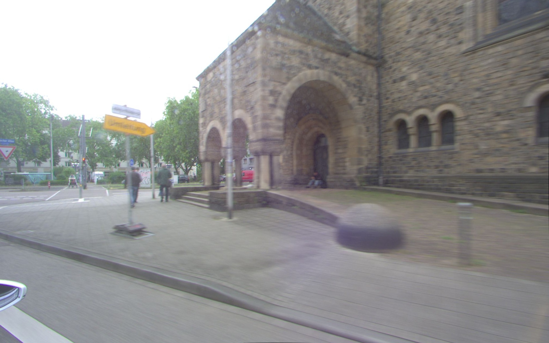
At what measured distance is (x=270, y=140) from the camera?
10741 millimetres

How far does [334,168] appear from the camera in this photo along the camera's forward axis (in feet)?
48.7

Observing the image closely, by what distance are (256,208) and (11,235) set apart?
22.3 feet

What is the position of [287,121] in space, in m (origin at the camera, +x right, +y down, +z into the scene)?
(0.80, -3.36, 17.84)

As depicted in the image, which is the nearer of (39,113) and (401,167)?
(401,167)

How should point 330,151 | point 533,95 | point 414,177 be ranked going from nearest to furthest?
point 533,95
point 414,177
point 330,151

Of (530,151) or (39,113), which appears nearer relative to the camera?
(530,151)

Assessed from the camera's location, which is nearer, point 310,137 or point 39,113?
point 310,137

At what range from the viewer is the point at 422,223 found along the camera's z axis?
22.2 ft

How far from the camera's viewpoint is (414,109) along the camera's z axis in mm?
12957

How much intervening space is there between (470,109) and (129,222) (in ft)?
42.3

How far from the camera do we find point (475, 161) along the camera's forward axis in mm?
10975

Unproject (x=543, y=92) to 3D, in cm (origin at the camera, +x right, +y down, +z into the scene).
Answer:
(895, -269, 936)

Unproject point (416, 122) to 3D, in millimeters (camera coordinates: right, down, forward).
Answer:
(6624, -2424, 13123)

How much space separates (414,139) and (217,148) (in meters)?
10.2

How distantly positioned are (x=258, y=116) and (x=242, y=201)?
10.6 ft

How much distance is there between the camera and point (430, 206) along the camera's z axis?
923 centimetres

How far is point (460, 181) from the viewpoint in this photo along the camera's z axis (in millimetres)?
11325

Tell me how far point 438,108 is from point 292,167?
863cm

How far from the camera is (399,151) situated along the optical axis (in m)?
13.8

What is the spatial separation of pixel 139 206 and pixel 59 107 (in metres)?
87.8

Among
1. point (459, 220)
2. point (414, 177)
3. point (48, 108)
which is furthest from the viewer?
point (48, 108)

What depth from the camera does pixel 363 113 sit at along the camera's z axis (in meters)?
13.8
